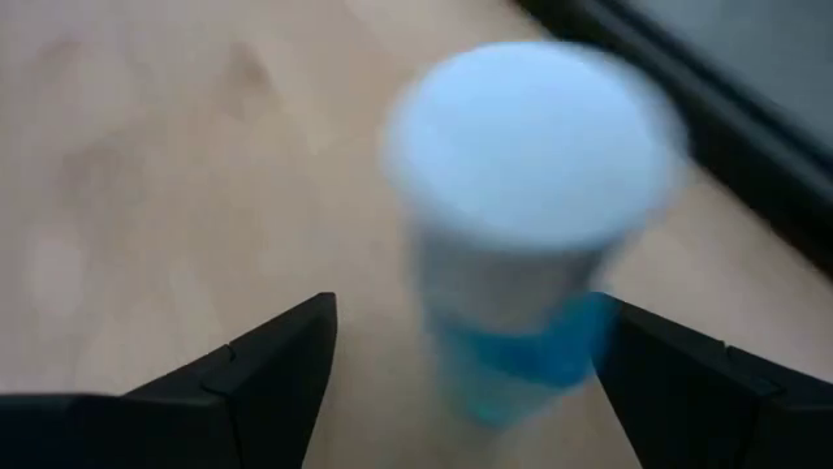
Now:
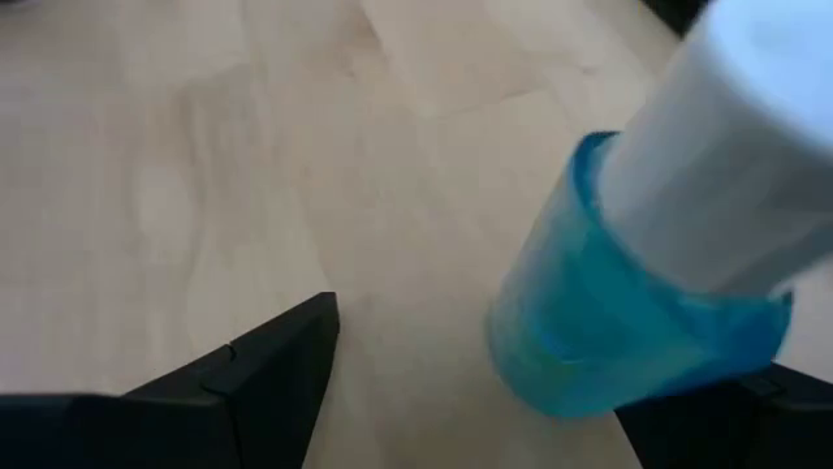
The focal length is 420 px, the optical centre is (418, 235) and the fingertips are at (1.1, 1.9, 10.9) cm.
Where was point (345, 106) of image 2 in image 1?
[236, 148]
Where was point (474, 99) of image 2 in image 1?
[359, 126]
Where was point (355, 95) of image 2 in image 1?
[246, 136]
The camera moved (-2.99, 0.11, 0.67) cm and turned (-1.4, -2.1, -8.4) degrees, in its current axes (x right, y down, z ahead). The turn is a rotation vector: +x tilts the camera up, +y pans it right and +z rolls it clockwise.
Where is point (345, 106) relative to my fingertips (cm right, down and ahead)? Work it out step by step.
Match in image 1: (236, 148)
Lens distortion: small
With the camera's turn undone = (236, 148) rotated by (1.4, 2.1, 8.4) degrees = (268, 114)
Parallax in x = 268 - 345 = -77 px
Pixels from centre = 268 - 418 = -150 px
Depth = (focal length * move right - pixels from centre * move ahead) / parallax = (420 * (-2.99) - (-150) * 0.67) / (-77) = (-1255.8 - (-100.5)) / (-77) = -1155.3 / (-77) = 15.0 cm
Right of the camera = (x - centre x) * depth / focal length = (345 - 418) * 15.0 / 420 = -2.6 cm
Down from the camera = (y - centre y) * depth / focal length = (106 - 235) * 15.0 / 420 = -4.6 cm
From the fingertips = (right, down, depth) - fingertips = (-2.6, -4.6, 15.0) - (1.1, 1.9, 10.9) = (-3.7, -6.5, 4.1) cm
Between the fingers? no
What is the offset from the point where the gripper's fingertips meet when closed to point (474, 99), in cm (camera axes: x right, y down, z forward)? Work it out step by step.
Match in image 1: (359, 126)
Lens distortion: small
With the camera's turn undone = (359, 126) rotated by (1.4, 2.1, 8.4) degrees = (392, 109)
Parallax in x = 392 - 474 = -82 px
Pixels from centre = 392 - 418 = -26 px
Depth = (focal length * move right - pixels from centre * move ahead) / parallax = (420 * (-2.99) - (-26) * 0.67) / (-82) = (-1255.8 - (-17.42)) / (-82) = -1238.38 / (-82) = 15.1 cm
Right of the camera = (x - centre x) * depth / focal length = (474 - 418) * 15.1 / 420 = 2.0 cm
Down from the camera = (y - centre y) * depth / focal length = (99 - 235) * 15.1 / 420 = -4.9 cm
From the fingertips = (right, down, depth) - fingertips = (2.0, -4.9, 15.1) - (1.1, 1.9, 10.9) = (0.9, -6.8, 4.2) cm
Between the fingers? no
